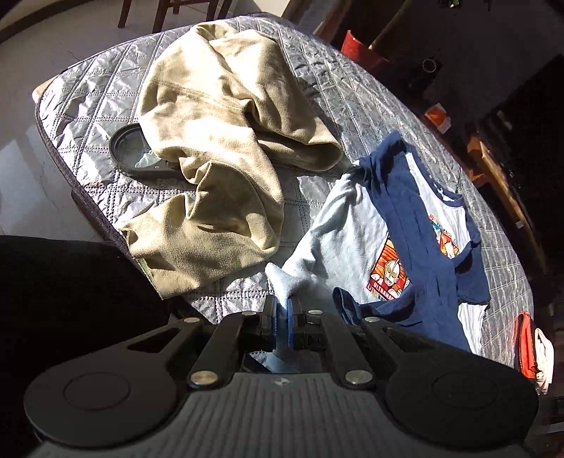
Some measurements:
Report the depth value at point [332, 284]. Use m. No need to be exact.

Roughly 0.26 metres.

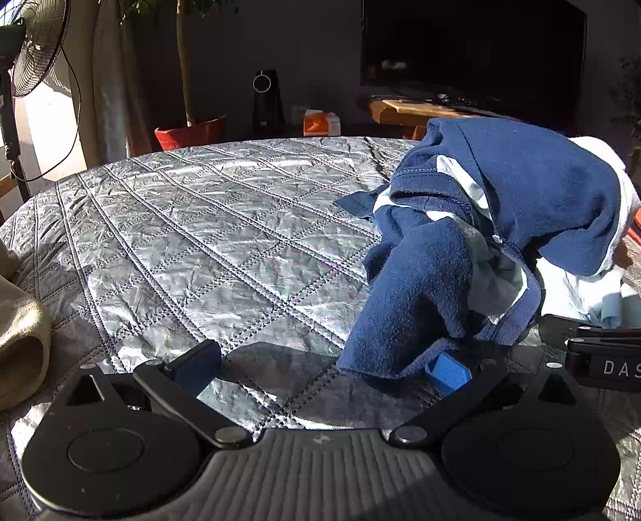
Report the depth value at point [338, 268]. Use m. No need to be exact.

Roughly 0.21 metres.

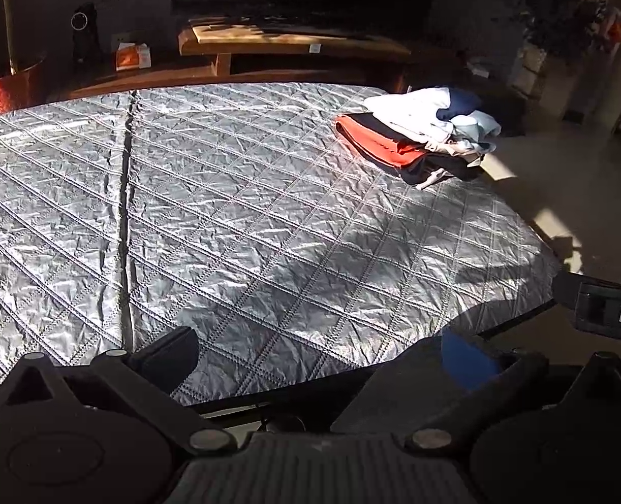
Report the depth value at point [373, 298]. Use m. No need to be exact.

Roughly 0.41 metres.

